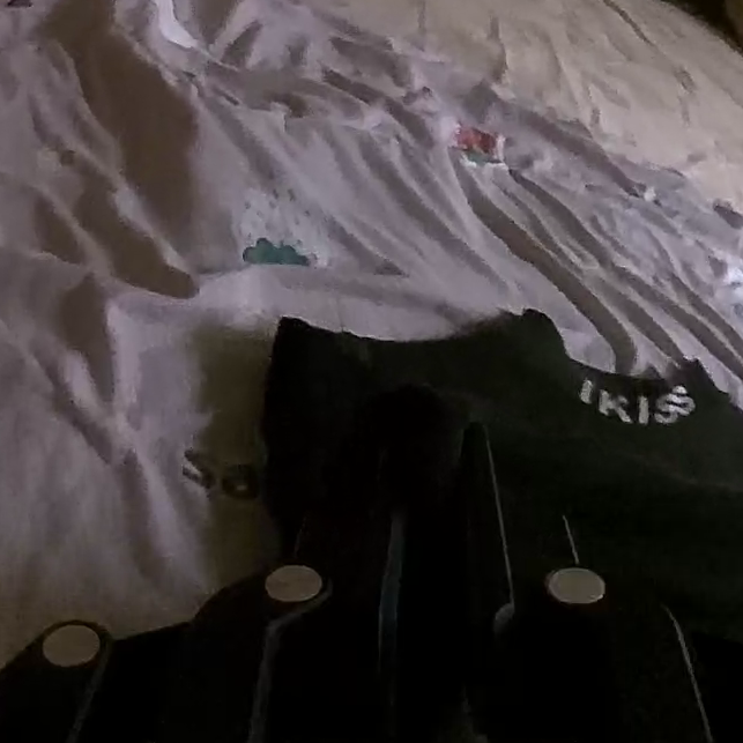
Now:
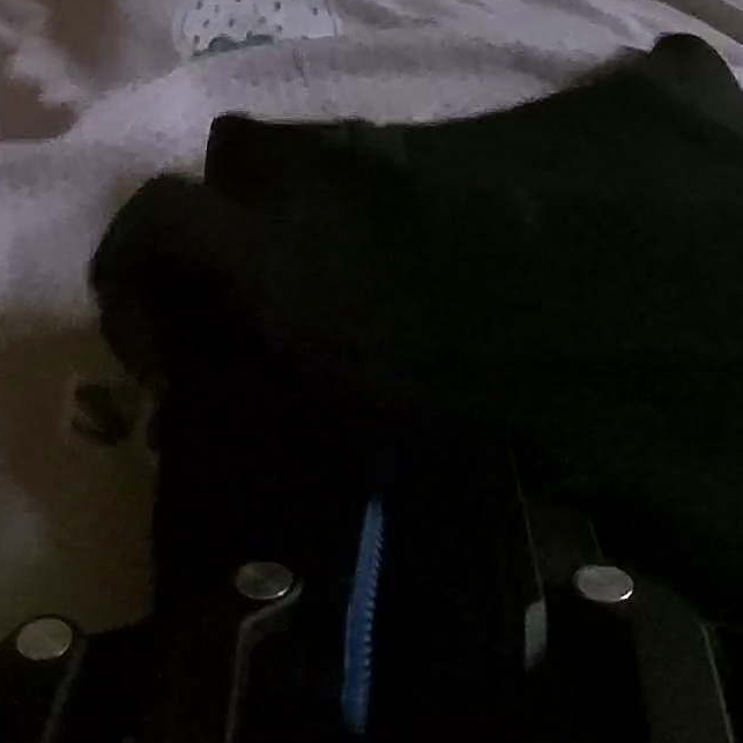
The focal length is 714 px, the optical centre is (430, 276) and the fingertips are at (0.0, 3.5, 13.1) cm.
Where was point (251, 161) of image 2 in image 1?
[295, 346]
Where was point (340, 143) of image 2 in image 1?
[336, 344]
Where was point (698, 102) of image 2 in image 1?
[536, 359]
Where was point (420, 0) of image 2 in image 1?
[384, 241]
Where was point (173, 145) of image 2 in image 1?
[242, 317]
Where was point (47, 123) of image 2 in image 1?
[169, 281]
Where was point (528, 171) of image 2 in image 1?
[433, 379]
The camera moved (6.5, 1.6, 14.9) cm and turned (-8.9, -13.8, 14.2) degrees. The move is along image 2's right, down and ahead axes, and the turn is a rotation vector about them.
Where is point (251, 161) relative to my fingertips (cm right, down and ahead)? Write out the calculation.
Same point in image 1: (295, 346)
Lens distortion: small
With the camera's turn undone = (295, 346) rotated by (8.9, 13.8, -14.2) degrees = (475, 244)
Parallax in x = 475 − 251 = 224 px
Pixels from centre = 475 − 430 = 45 px
Depth = (focal length × move right − pixels from centre × move ahead) ÷ parallax = (714 × 6.5 − 45 × 14.9) ÷ 224 = (4641 − 670.5) ÷ 224 = 3970.5 ÷ 224 = 17.7 cm
Right of the camera ≈ -4.6 cm
Down from the camera ≈ -2.9 cm
From the fingertips = (right, down, depth) − fingertips = (-4.6, -2.9, 17.7) − (0.0, 3.5, 13.1) = (-4.6, -6.4, 4.6) cm
Would the fingertips close on that exact spot? no
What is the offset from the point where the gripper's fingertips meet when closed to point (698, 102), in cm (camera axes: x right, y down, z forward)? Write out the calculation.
Same point in image 1: (536, 359)
Lens distortion: too large to triangulate
Estimated depth ≈ 21.2 cm
Right of the camera ≈ 8.6 cm
Down from the camera ≈ -5.6 cm
From the fingertips = (right, down, depth) − fingertips = (8.6, -5.6, 21.2) − (0.0, 3.5, 13.1) = (8.6, -9.1, 8.1) cm
Would the fingertips close on that exact spot? no
